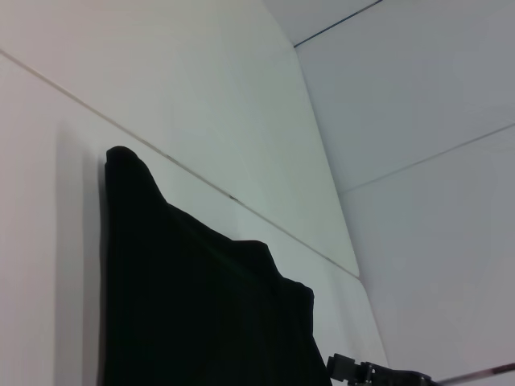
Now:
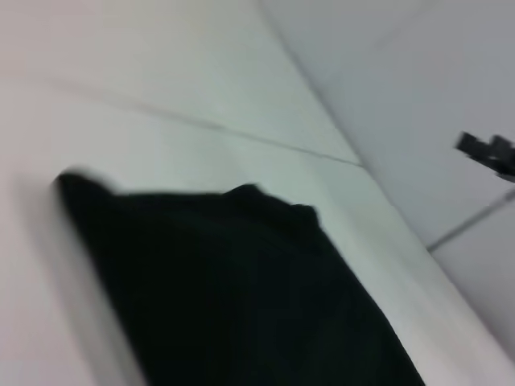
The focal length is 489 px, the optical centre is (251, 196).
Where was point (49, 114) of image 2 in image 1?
[45, 147]
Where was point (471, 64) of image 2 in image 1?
[492, 213]
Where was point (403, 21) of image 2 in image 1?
[436, 148]
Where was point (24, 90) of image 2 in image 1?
[28, 114]
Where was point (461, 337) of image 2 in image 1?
out of view
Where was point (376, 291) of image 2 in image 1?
out of view
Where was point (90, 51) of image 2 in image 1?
[118, 91]
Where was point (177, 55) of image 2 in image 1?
[207, 116]
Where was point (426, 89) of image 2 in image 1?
[440, 221]
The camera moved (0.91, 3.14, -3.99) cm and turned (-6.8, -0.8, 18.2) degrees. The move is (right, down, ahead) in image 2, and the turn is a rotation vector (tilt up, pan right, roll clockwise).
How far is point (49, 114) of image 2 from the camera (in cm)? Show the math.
Match in image 1: (45, 147)
Lens distortion: small
With the camera's turn undone = (45, 147) rotated by (6.8, 0.8, -18.2) degrees = (37, 156)
Parallax in y = 156 - 114 = 42 px
Pixels from centre = 156 - 196 = -40 px
Depth = (focal length * move down - pixels from centre * move ahead) / parallax = (489 * 3.14 - (-40) * (-3.99)) / 42 = (1535.46 - 159.6) / 42 = 1375.86 / 42 = 32.8 cm
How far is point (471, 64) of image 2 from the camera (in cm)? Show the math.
Match in image 1: (492, 213)
Lens distortion: small
With the camera's turn undone = (492, 213) rotated by (6.8, 0.8, -18.2) degrees = (487, 77)
Parallax in x = 487 - 471 = 16 px
Pixels from centre = 487 - 251 = 236 px
Depth = (focal length * move right - pixels from centre * move ahead) / parallax = (489 * 0.91 - 236 * (-3.99)) / 16 = (444.99 - (-941.64)) / 16 = 1386.63 / 16 = 86.7 cm
